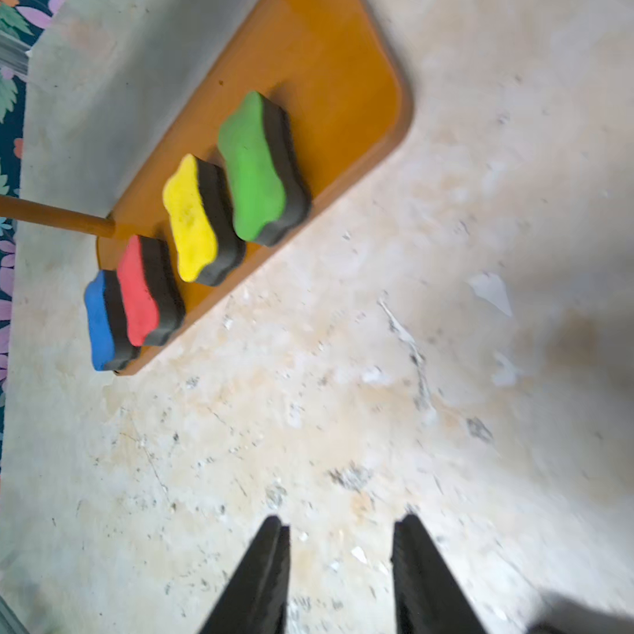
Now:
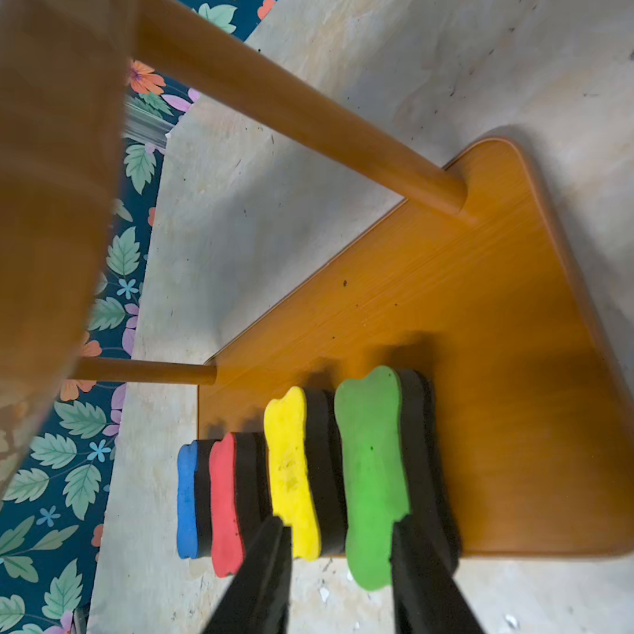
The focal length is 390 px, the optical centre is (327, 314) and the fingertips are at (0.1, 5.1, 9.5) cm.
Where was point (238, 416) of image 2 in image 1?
[141, 231]
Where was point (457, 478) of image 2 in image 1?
[305, 157]
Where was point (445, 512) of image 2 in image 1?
[299, 181]
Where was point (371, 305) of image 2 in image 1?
[242, 84]
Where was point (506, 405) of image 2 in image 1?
[330, 95]
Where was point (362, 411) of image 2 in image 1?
[237, 129]
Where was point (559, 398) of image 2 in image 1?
[358, 73]
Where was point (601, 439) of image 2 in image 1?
[379, 81]
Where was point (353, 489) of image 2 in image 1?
[236, 183]
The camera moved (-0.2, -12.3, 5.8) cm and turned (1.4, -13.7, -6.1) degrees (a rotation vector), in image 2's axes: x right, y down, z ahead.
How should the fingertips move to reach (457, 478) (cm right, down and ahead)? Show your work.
Same point in image 1: (305, 157)
Lens distortion: small, but non-square pixels can throw off triangulation
Estimated depth ≈ 14.2 cm
Right of the camera ≈ 4.7 cm
Down from the camera ≈ 5.6 cm
From the fingertips = (right, down, depth) - fingertips = (4.7, 5.6, 14.2) - (0.1, 5.1, 9.5) = (4.6, 0.5, 4.7) cm
Between the fingers? no
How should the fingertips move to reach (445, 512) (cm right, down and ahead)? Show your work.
Same point in image 1: (299, 181)
Lens distortion: small, but non-square pixels can throw off triangulation
Estimated depth ≈ 14.0 cm
Right of the camera ≈ 4.2 cm
Down from the camera ≈ 6.7 cm
From the fingertips = (right, down, depth) - fingertips = (4.2, 6.7, 14.0) - (0.1, 5.1, 9.5) = (4.1, 1.6, 4.5) cm
Between the fingers? no
